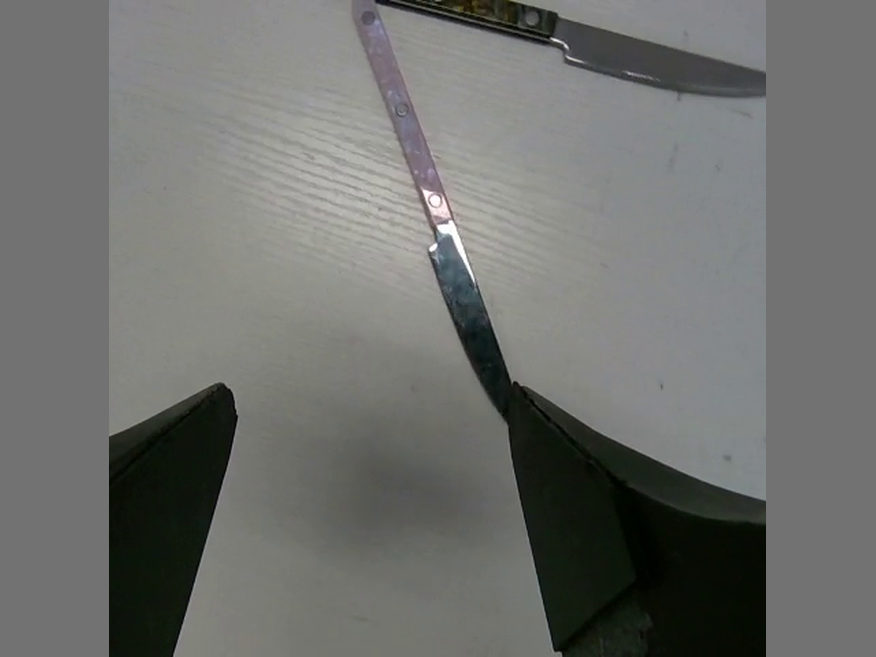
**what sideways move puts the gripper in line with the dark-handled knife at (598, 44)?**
Estimate: 10.3 centimetres right.

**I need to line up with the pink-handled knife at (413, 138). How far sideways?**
From here, 1.5 centimetres right.

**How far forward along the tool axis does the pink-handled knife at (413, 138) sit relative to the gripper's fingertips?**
Approx. 15.6 centimetres.

